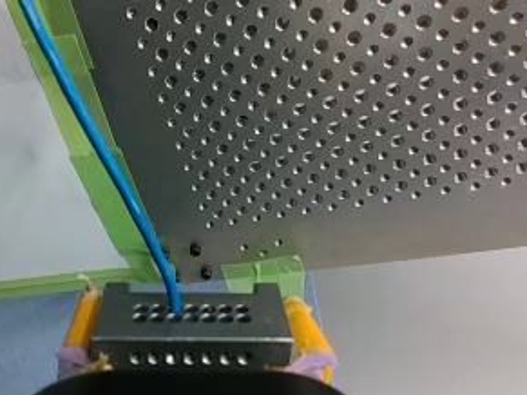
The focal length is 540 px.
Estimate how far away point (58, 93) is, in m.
0.394
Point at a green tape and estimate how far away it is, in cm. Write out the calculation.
Location: (279, 270)
Edge pixels: (225, 277), (305, 277)
Apparent size = 305 - 225 = 80 px
Actual size ≈ 7.1 cm
Depth = focal length × actual size / apparent size = 540 × 7.1 / 80 = 47.9 cm
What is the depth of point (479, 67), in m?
0.340
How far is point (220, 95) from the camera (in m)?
0.377
